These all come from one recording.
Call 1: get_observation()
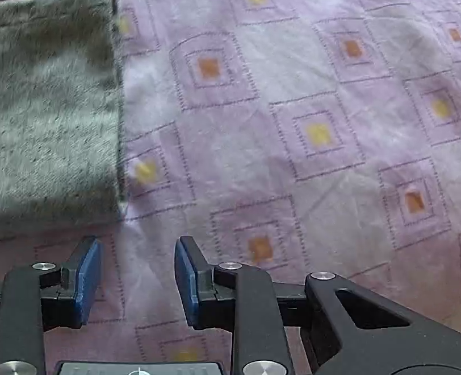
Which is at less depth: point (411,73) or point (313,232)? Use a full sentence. Looking at point (411,73) and point (313,232), what sits nearer the lens is point (313,232).
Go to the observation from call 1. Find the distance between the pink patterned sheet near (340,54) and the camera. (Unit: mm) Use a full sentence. Relative to the camera, the pink patterned sheet near (340,54) sits at a depth of 215 millimetres.
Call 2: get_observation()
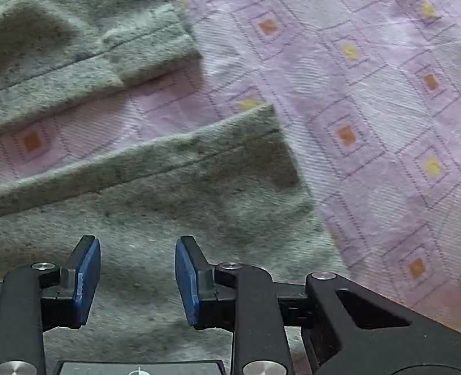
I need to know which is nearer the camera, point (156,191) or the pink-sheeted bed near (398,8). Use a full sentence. When point (156,191) and the pink-sheeted bed near (398,8) are compared by distance to the camera, the closer is point (156,191).
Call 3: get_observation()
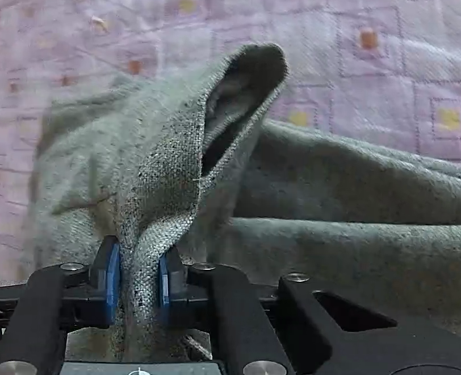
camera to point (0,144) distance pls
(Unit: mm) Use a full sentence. The picture puts point (0,144) at a depth of 372 millimetres.
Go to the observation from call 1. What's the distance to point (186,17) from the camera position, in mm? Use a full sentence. Measured from the camera, point (186,17) is 213 millimetres away.
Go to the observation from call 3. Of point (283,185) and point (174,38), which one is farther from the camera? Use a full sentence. Comparing point (283,185) and point (174,38), the more distant object is point (174,38).
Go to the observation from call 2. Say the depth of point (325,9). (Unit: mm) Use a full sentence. Relative to the camera, point (325,9) sits at a depth of 261 millimetres.
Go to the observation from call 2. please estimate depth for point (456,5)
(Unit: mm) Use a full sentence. Point (456,5) sits 277 millimetres from the camera.
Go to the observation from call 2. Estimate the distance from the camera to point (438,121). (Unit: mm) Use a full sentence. In camera coordinates, point (438,121) has a depth of 249 millimetres.
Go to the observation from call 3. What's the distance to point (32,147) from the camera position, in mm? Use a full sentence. Point (32,147) appears at a camera distance of 345 millimetres.
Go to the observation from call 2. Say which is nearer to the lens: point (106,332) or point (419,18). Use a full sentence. Checking point (106,332) against point (419,18), the one with less depth is point (106,332).
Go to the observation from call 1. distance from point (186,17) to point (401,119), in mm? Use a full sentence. The direct distance between point (186,17) and point (401,119) works out to 126 millimetres.
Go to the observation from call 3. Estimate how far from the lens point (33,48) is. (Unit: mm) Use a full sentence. Point (33,48) appears at a camera distance of 374 millimetres.
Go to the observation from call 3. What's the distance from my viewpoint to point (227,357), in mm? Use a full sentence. Judging by eye, point (227,357) is 65 millimetres from the camera.
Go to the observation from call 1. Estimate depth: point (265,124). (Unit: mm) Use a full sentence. The estimated depth of point (265,124) from the camera is 197 millimetres.
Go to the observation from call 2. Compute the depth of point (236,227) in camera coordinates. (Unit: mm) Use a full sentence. The depth of point (236,227) is 221 millimetres.
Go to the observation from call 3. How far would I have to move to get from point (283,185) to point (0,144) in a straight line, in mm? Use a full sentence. The distance from point (283,185) to point (0,144) is 310 millimetres.
